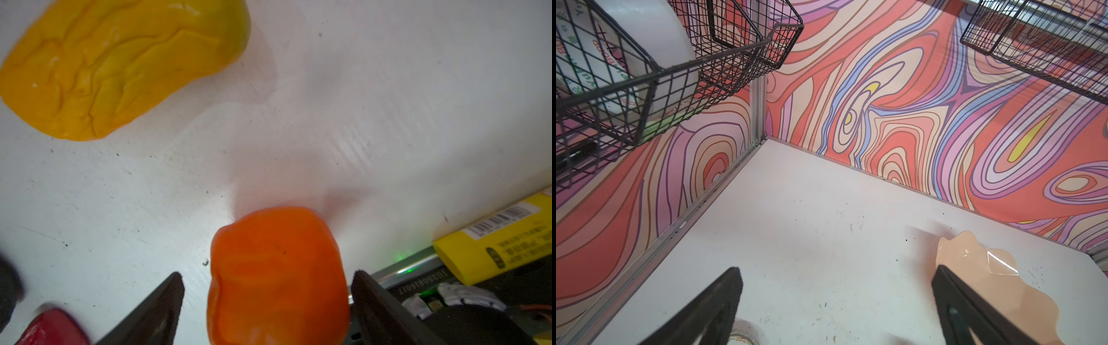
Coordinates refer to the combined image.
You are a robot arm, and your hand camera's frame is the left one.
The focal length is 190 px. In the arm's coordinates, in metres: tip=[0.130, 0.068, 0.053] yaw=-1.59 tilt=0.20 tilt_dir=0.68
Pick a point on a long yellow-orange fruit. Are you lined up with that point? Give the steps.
Long yellow-orange fruit: at (119, 66)
Where the gripper would land: (263, 281)
Offset right in the image ≈ -0.060 m
Offset up in the image ≈ 0.091 m
Image right, in the arm's axes = (cos(yaw), sin(yaw)) = (cos(-1.59), sin(-1.59)) = (-0.019, -1.000)
Image up, in the arm's axes = (-sin(yaw), cos(yaw)) = (1.000, -0.019)
Move = offset right · image right + offset up · image up = -0.060 · (-0.019, -1.000) + 0.091 · (1.000, -0.019) = (0.092, 0.058) m
New position = tip + move = (0.130, 0.068) + (0.092, 0.058) = (0.222, 0.126) m
Length of the move = √(0.092² + 0.058²) = 0.109 m
Lined up (within 0.02 m)? 0.109 ≥ 0.02, so no
